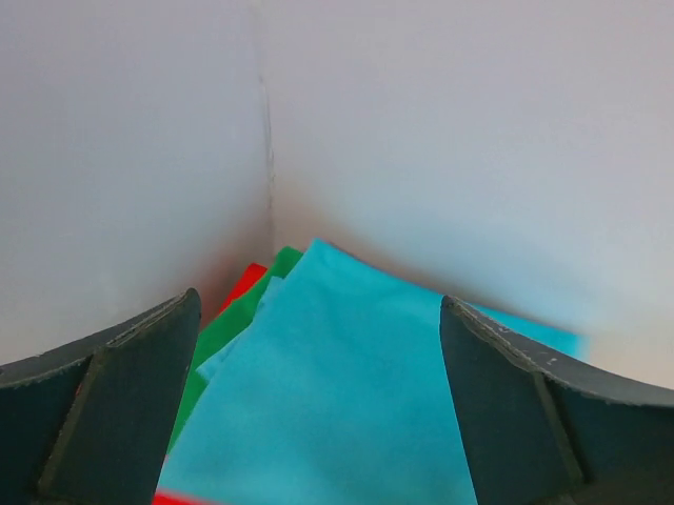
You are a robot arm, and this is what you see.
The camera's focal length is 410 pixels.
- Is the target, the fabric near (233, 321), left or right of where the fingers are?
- Left, judging by the image.
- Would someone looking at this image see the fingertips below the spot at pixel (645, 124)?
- Yes.
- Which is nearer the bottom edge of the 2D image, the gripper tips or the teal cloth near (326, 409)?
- The teal cloth near (326, 409) is nearer the bottom of the 2D image than the gripper tips.
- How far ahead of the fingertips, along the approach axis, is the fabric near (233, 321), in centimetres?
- Approx. 7.0 centimetres.
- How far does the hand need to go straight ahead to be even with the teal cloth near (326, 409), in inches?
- 0.2 inches ahead.
